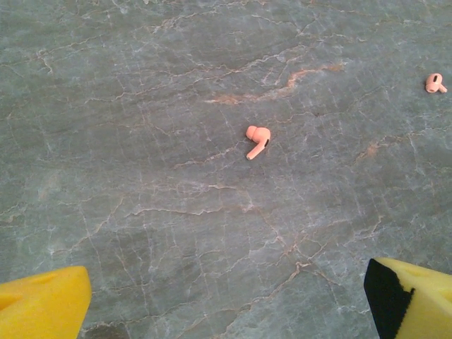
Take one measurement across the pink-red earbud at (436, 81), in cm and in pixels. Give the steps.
Real size: about 2.2 cm
Endpoints: (436, 73), (436, 91)
Size in pixels = 91 - 73 = 18 px
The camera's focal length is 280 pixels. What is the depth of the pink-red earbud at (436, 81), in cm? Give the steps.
Distance from the camera = focal length * real size / size in pixels = 280 * 2.2 / 18 = 34.2 cm
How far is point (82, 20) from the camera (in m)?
0.24
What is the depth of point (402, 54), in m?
0.35
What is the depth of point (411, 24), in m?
0.37
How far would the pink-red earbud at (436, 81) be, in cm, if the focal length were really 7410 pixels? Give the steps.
Distance from the camera = focal length * real size / size in pixels = 7410 * 2.2 / 18 = 905.7 cm
